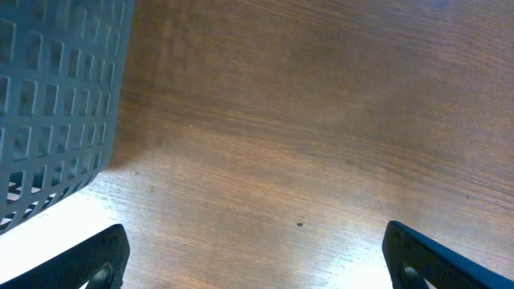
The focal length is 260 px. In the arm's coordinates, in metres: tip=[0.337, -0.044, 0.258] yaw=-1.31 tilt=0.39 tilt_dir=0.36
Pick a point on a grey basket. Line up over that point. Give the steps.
Grey basket: at (65, 35)
Going straight down, the gripper lands at: (265, 157)
Gap right in the image ≈ -0.174 m
Gap up in the image ≈ 0.118 m
Image right, in the arm's axes = (cos(yaw), sin(yaw)) = (cos(-1.31), sin(-1.31)) = (0.258, -0.966)
Image up, in the arm's axes = (-sin(yaw), cos(yaw)) = (0.966, 0.258)
Move = gap right × image right + gap up × image up = -0.174 × (0.258, -0.966) + 0.118 × (0.966, 0.258) = (0.069, 0.199) m
Target = tip + move = (0.337, -0.044) + (0.069, 0.199) = (0.406, 0.155) m
Length of the move = √(0.069² + 0.199²) = 0.211 m
Lined up before moving (within 0.02 m)? 0.211 ≥ 0.02, so no
